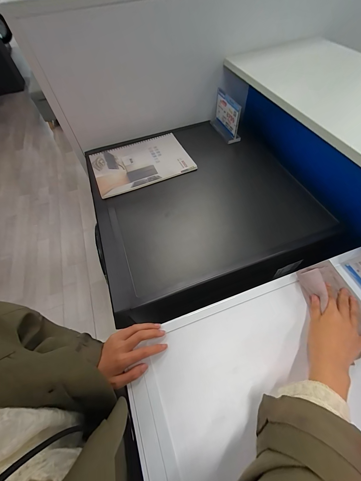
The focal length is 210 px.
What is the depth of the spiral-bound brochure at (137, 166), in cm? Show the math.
Opposite edges: (95, 177), (185, 150)
Physical size ≈ 30.0 cm
Size in pixels = √((185 − 95)² + (177 − 150)²) = 94 px
Depth = focal length × physical size / size in pixels = 210 × 30.0 / 94 = 67.0 cm
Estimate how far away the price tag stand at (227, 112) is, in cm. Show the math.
Opposite edges: (227, 94), (226, 142)
Physical size ≈ 15.8 cm
Size in pixels = √((227 − 226)² + (142 − 94)²) = 48 px
Depth = focal length × physical size / size in pixels = 210 × 15.8 / 48 = 69.1 cm
